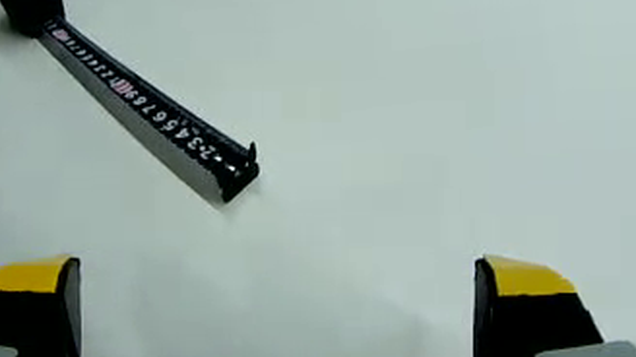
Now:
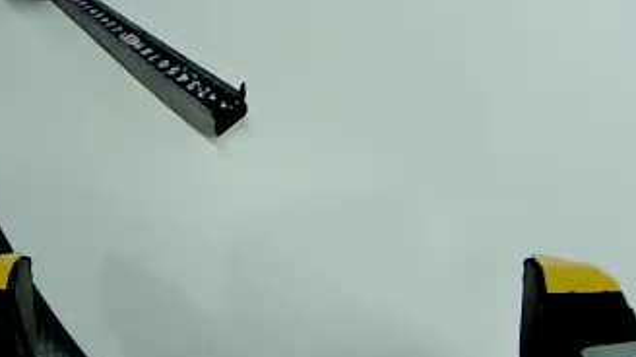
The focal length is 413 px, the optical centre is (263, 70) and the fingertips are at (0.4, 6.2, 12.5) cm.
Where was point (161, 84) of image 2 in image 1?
[158, 141]
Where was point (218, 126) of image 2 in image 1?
[225, 193]
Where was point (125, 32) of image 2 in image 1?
[115, 77]
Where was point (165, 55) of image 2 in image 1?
[162, 105]
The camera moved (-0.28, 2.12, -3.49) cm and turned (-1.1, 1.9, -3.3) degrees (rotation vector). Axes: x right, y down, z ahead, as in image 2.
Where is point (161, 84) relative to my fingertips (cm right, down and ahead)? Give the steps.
Same point in image 1: (158, 141)
Lens distortion: small
With the camera's turn undone = (158, 141) rotated by (1.1, -1.9, 3.3) degrees = (140, 127)
Parallax in y = 127 - 84 = 43 px
Pixels from centre = 127 - 70 = 57 px
Depth = (focal length · move down - pixels from centre · move ahead) / parallax = (413 · 2.12 - 57 · (-3.49)) / 43 = (875.56 - (-198.93)) / 43 = 1074.49 / 43 = 25.0 cm
Right of the camera = (x - centre x) · depth / focal length = (161 - 263) · 25.0 / 413 = -6.2 cm
Down from the camera = (y - centre y) · depth / focal length = (84 - 70) · 25.0 / 413 = 0.8 cm
From the fingertips = (right, down, depth) - fingertips = (-6.2, 0.8, 25.0) - (0.4, 6.2, 12.5) = (-6.6, -5.4, 12.5) cm
Between the fingers? no
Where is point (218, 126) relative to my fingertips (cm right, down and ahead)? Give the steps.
Same point in image 1: (225, 193)
Lens distortion: small
With the camera's turn undone = (225, 193) rotated by (1.1, -1.9, 3.3) degrees = (205, 182)
Parallax in y = 182 - 126 = 56 px
Pixels from centre = 182 - 70 = 112 px
Depth = (focal length · move down - pixels from centre · move ahead) / parallax = (413 · 2.12 - 112 · (-3.49)) / 56 = (875.56 - (-390.88)) / 56 = 1266.44 / 56 = 22.6 cm
Right of the camera = (x - centre x) · depth / focal length = (218 - 263) · 22.6 / 413 = -2.5 cm
Down from the camera = (y - centre y) · depth / focal length = (126 - 70) · 22.6 / 413 = 3.1 cm
From the fingertips = (right, down, depth) - fingertips = (-2.5, 3.1, 22.6) - (0.4, 6.2, 12.5) = (-2.9, -3.1, 10.1) cm
Between the fingers? no
